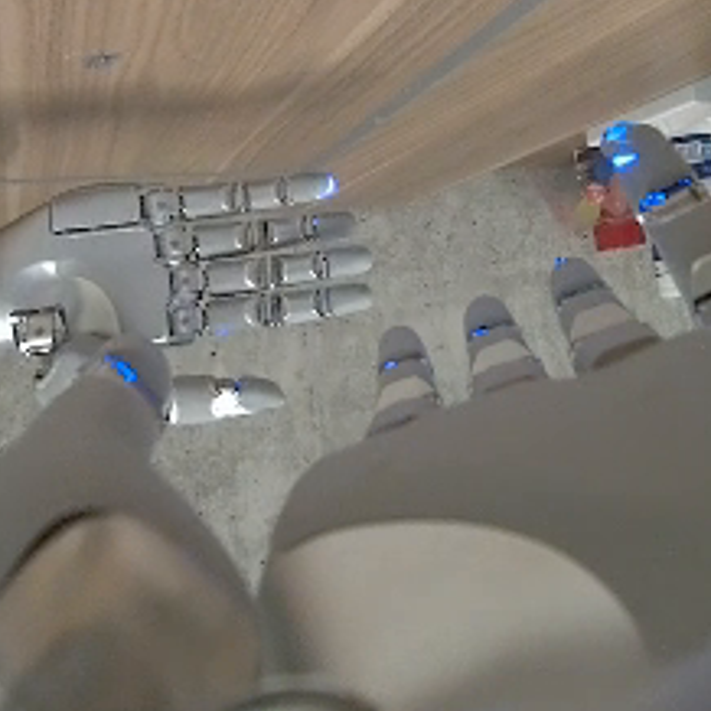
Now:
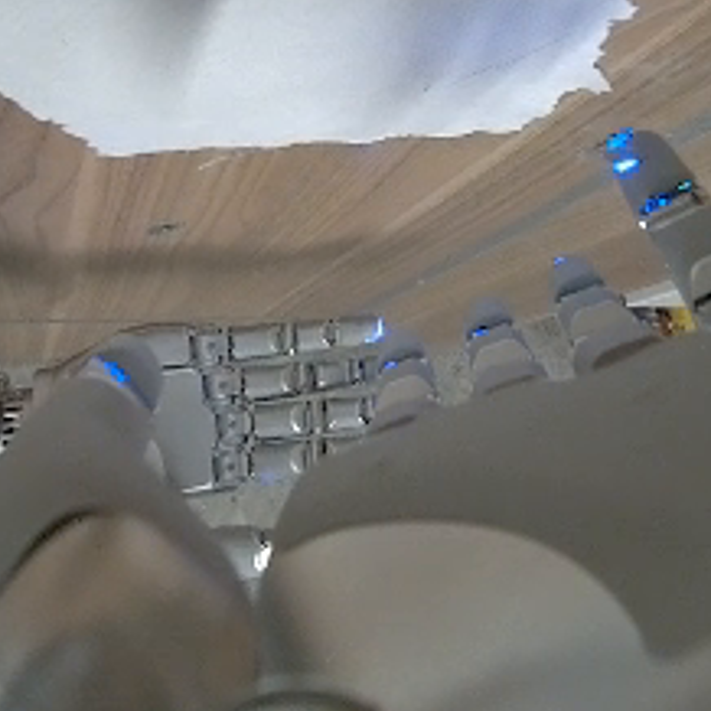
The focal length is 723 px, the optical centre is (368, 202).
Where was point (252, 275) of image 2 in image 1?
[204, 118]
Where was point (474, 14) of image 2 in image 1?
out of view
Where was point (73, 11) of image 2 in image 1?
out of view
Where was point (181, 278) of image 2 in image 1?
[131, 124]
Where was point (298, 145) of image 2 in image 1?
out of view
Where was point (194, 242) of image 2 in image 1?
[136, 78]
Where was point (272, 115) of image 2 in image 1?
out of view
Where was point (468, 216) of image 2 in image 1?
[415, 38]
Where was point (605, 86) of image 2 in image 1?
out of view
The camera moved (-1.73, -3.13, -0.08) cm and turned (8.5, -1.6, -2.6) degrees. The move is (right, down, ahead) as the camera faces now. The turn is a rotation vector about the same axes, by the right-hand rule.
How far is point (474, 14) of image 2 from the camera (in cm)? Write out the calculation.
Same point in image 1: out of view, so can't triangulate
Estimated depth ≈ 22.4 cm
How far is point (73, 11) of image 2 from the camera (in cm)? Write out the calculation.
Same point in image 1: out of view, so can't triangulate
Estimated depth ≈ 20.5 cm
